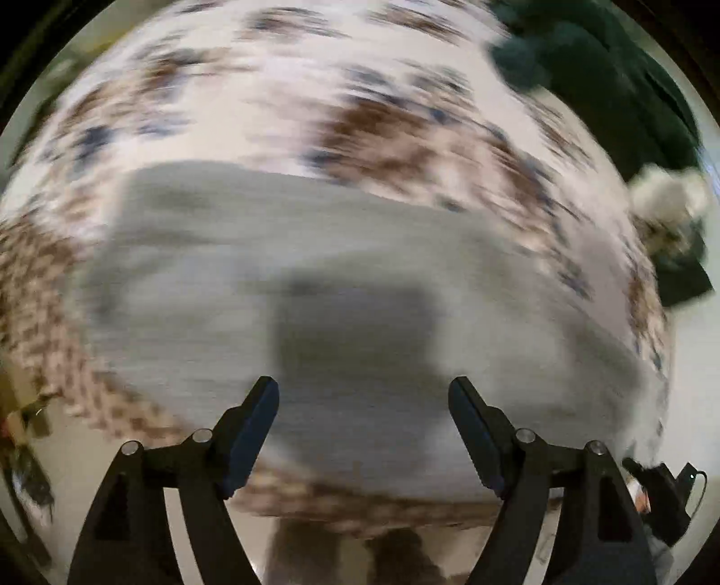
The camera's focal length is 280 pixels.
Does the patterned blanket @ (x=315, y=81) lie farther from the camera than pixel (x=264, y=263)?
Yes.
